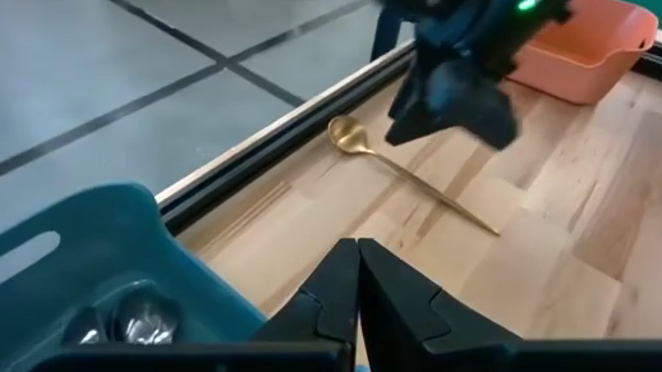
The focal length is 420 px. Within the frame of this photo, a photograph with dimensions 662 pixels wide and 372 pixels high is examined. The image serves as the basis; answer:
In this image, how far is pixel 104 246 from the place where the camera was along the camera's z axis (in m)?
0.249

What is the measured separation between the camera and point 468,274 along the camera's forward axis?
309mm

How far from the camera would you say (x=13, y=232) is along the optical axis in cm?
20.9

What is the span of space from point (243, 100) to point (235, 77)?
0.685ft

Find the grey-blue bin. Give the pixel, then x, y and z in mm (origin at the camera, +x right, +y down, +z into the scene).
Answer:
(37,298), at (-170, 65, 233)

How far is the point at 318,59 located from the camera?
2284 millimetres

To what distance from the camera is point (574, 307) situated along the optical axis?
0.975 feet

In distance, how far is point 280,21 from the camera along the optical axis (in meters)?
2.567

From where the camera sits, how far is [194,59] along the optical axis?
85.10 inches

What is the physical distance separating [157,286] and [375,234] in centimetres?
16.2

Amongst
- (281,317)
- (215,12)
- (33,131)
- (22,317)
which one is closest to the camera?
(281,317)

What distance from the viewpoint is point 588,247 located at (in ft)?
1.109

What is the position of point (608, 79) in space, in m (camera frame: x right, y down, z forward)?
(0.303, -0.116, 0.455)

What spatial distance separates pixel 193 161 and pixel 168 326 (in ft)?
4.806

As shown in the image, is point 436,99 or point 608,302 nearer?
point 436,99

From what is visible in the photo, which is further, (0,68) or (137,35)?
(137,35)

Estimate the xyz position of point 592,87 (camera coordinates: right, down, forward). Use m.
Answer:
(0.290, -0.109, 0.462)

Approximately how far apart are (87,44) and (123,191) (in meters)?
2.393
